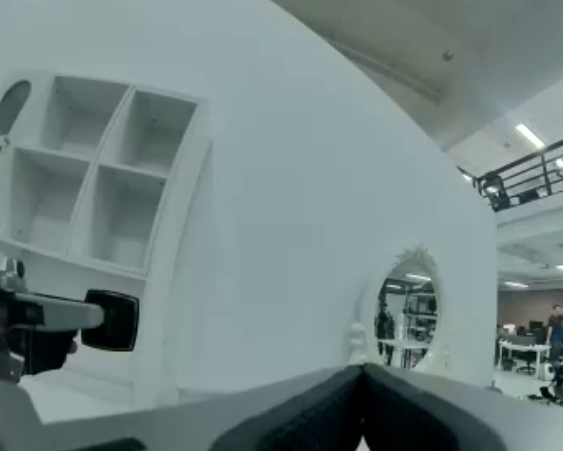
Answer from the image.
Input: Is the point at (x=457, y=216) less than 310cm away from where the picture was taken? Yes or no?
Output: Yes.
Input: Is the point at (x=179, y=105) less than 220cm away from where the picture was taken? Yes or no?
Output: Yes.
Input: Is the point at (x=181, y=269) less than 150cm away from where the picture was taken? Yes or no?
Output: Yes.
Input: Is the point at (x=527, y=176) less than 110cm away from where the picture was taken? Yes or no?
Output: No.
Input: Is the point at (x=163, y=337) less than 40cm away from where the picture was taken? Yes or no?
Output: No.
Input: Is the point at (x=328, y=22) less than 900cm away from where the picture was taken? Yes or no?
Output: Yes.
